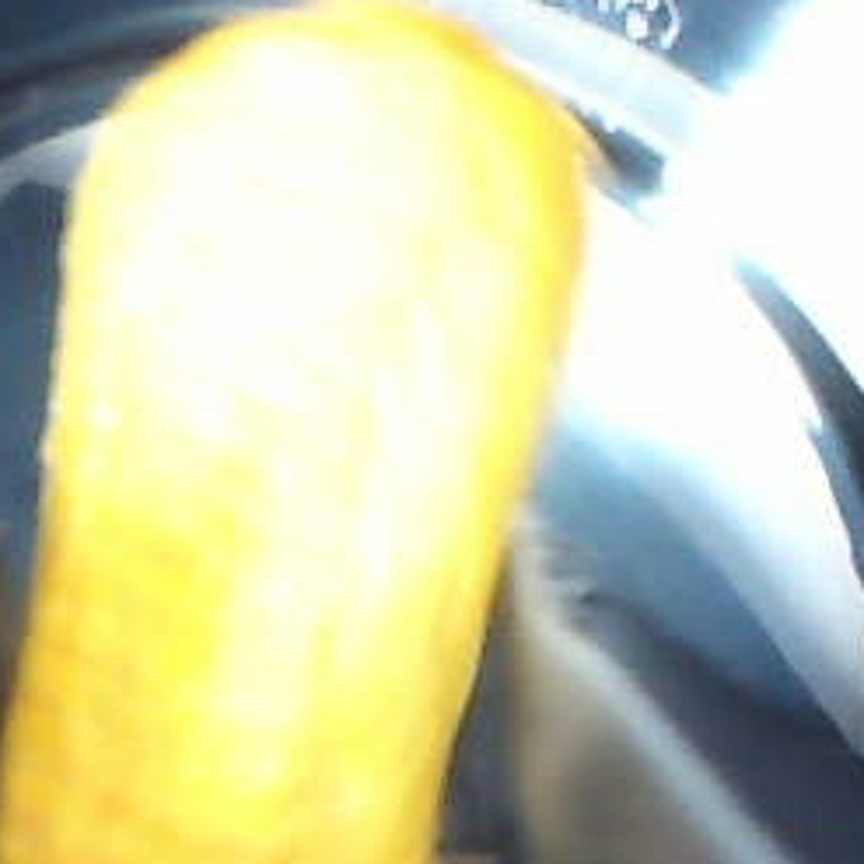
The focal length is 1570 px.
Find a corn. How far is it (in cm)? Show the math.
Pixel: (288, 554)
Edges: (39, 538), (494, 596)
Size in the image = √((494 − 39)² + (596 − 538)²) = 459 px
Real size ≈ 3.3 cm
Depth = focal length × real size ÷ size in the image = 1570 × 3.3 ÷ 459 = 11.3 cm
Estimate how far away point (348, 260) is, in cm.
11.1
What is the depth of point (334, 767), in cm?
10.6
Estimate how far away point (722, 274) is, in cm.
15.7
